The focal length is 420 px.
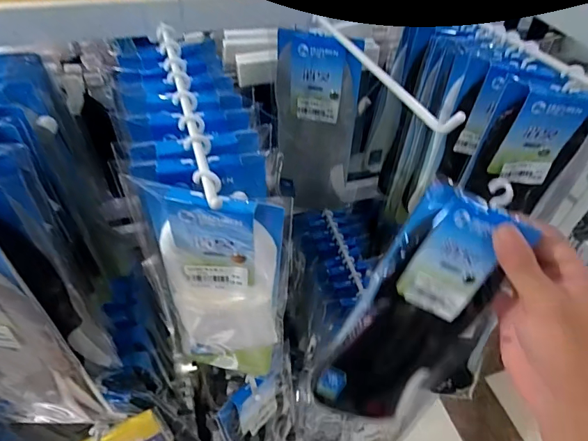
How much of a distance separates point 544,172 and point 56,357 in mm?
436

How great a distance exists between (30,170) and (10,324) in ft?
0.339

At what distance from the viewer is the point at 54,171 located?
13.40 inches

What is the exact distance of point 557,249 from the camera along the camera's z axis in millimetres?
295

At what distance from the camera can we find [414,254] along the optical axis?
0.312 meters

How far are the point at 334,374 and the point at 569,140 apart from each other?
0.976 feet

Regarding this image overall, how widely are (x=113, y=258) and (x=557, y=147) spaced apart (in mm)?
460

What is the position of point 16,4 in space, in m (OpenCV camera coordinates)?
(-0.226, -0.176, 0.348)

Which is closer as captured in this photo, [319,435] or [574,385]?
[574,385]

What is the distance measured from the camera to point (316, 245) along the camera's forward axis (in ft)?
1.970

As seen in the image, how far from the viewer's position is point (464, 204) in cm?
29.0

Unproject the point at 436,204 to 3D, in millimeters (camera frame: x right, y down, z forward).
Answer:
(104, -11, 300)

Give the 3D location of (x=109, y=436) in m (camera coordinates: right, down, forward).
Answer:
(-0.179, 0.210, 0.412)

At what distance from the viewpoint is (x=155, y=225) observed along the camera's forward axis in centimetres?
28.4

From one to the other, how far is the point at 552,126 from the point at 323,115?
0.223 meters

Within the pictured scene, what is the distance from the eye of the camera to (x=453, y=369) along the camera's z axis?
64.7cm

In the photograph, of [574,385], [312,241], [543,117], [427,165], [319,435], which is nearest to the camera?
[574,385]

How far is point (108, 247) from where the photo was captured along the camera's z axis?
0.451 meters

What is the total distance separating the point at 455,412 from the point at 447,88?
4.586ft

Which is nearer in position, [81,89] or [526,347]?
[526,347]

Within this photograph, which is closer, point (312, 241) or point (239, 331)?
point (239, 331)

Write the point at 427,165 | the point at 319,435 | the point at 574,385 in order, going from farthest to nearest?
the point at 319,435
the point at 427,165
the point at 574,385

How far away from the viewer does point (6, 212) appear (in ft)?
0.843
